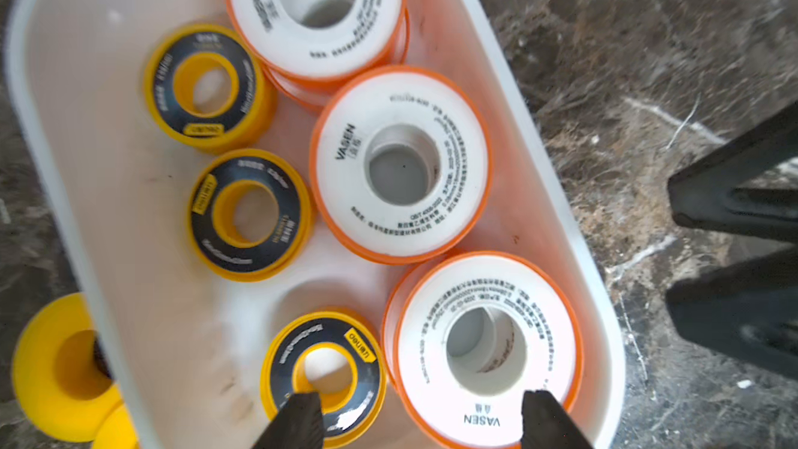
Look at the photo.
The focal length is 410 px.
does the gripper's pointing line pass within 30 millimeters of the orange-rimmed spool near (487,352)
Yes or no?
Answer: No.
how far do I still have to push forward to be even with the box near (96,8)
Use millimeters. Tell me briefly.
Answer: Approx. 111 millimeters.
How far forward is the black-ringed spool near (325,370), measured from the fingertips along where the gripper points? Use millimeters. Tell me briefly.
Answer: That'd be 69 millimeters.
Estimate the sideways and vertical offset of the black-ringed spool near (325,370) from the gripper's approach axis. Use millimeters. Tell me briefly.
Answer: Go 44 millimeters left and 71 millimeters down.
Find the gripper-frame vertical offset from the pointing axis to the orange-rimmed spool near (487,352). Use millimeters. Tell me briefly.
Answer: The gripper should go 57 millimeters down.
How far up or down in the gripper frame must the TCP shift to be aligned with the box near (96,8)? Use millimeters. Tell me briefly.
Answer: Just 73 millimeters up.
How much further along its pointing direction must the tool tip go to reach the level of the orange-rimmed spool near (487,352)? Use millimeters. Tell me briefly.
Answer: Around 67 millimeters to go.
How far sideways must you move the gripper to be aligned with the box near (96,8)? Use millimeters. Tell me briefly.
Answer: Looks like 129 millimeters left.
